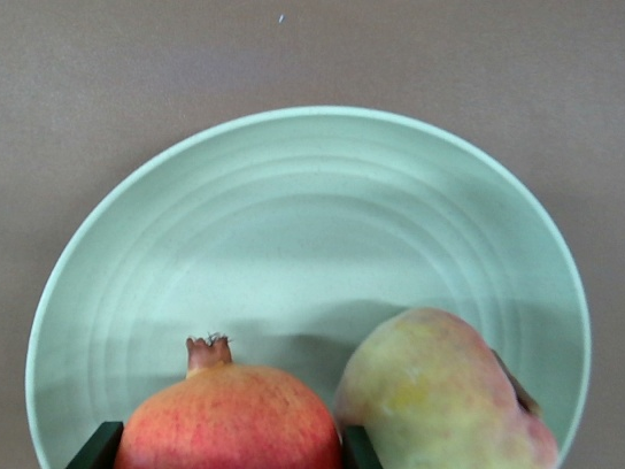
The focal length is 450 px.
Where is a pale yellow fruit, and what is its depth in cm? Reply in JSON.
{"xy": [446, 414], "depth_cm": 14.5}
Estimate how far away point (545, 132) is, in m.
0.185
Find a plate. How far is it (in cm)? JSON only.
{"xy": [299, 218], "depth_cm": 18.0}
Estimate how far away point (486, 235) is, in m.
0.180
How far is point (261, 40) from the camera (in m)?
0.168
